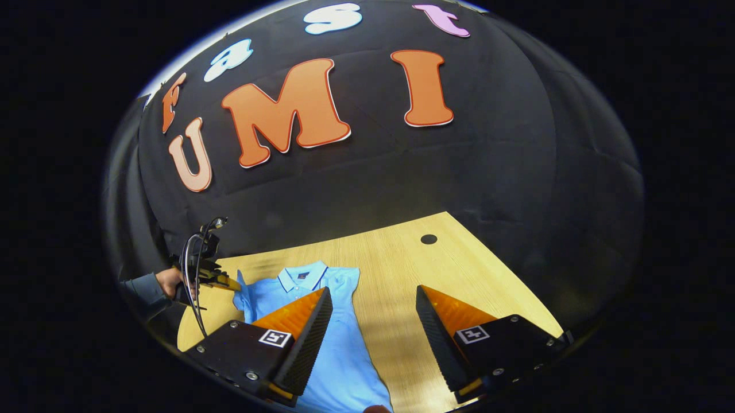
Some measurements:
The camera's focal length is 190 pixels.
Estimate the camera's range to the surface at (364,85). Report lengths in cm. 38.5 cm
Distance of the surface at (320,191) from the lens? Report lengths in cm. 54.8 cm
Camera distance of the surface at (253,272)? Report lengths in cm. 53.6 cm
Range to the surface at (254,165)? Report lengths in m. 0.462 m
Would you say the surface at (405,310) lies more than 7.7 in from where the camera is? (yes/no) yes
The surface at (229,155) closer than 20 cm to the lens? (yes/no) no
